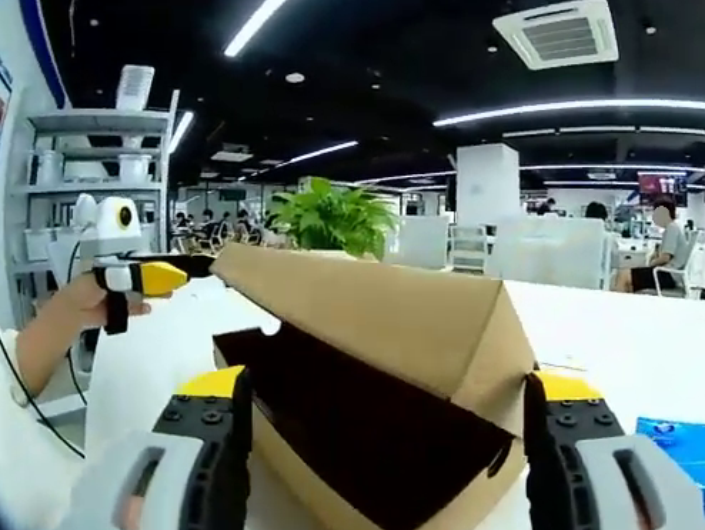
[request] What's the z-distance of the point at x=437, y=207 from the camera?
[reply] roughly 17.3 feet
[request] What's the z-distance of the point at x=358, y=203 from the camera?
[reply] roughly 2.7 feet
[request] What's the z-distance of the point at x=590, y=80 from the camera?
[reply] roughly 6.9 feet
